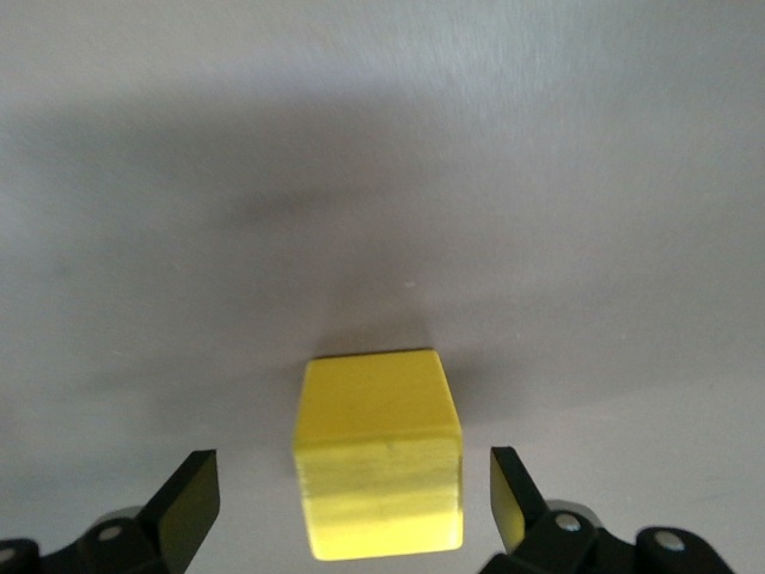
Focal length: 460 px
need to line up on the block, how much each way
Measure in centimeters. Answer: right by 0.8 cm, then up by 2.1 cm
